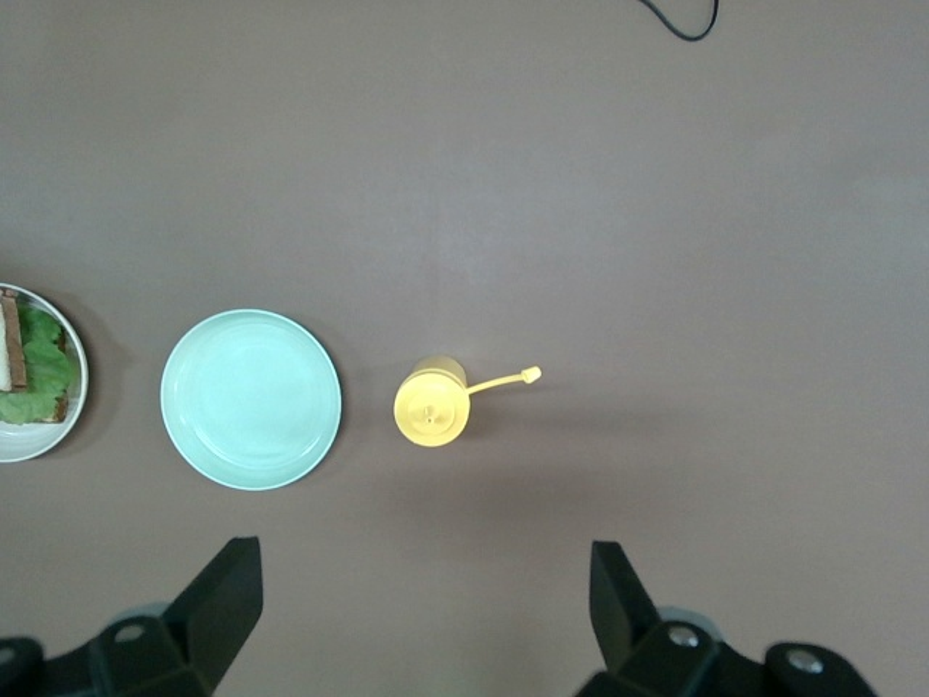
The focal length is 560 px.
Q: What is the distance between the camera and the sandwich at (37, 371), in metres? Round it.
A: 0.61 metres.
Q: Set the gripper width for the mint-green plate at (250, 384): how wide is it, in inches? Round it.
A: 8 inches.
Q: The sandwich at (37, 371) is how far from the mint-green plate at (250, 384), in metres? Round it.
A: 0.23 metres.
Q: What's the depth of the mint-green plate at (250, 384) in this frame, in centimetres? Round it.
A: 62 centimetres.
